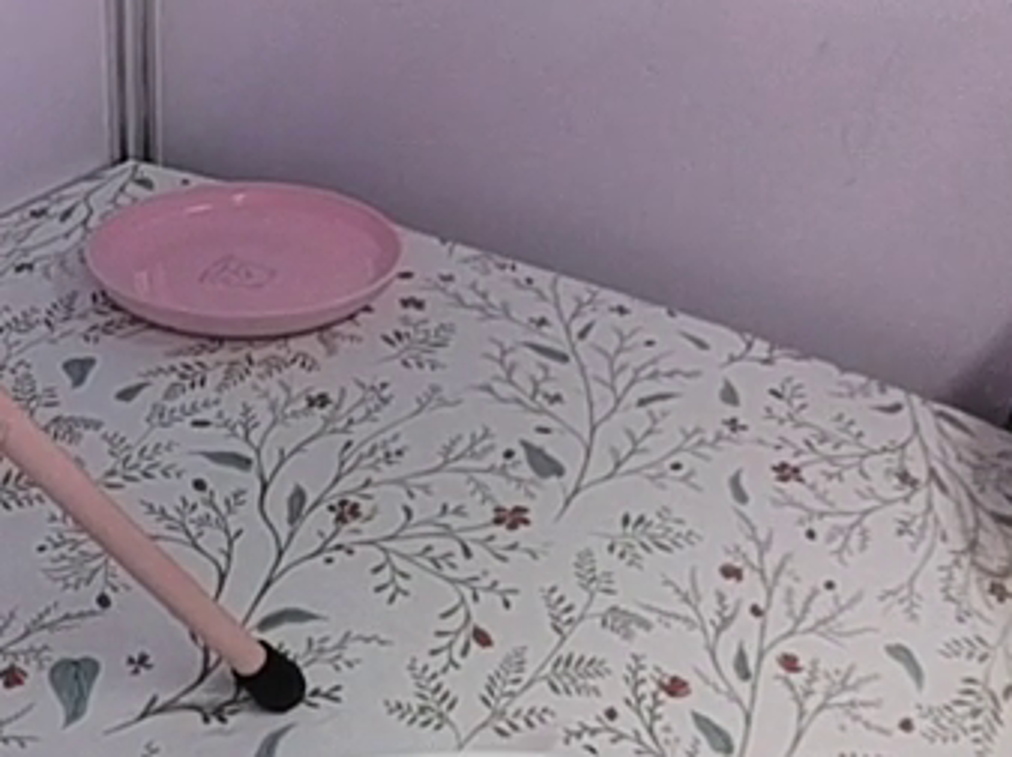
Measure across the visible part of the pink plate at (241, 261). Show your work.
Actual size ≈ 19.2 cm
Opposite edges: (88, 260), (396, 260)
Apparent size = 396 - 88 = 308 px
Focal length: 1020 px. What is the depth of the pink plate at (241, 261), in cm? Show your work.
Distance from the camera = focal length · actual size / apparent size = 1020 · 19.2 / 308 = 63.6 cm
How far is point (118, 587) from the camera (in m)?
0.409
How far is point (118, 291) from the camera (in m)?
0.571
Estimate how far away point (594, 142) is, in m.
0.667
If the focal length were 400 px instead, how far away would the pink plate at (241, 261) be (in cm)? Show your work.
Distance from the camera = focal length · actual size / apparent size = 400 · 19.2 / 308 = 24.9 cm
